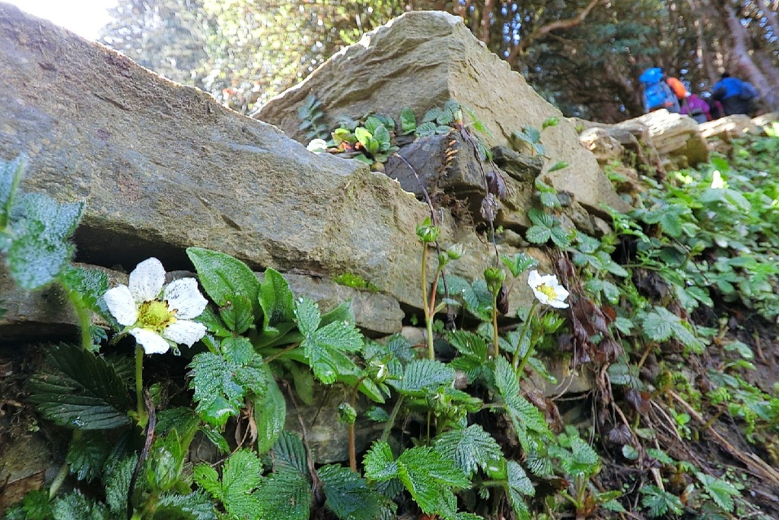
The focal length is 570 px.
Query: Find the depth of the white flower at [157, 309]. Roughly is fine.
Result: Somewhere near 6 inches.
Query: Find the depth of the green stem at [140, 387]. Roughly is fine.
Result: Somewhere near 6 inches.
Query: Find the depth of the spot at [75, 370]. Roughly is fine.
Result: Somewhere near 6 inches.
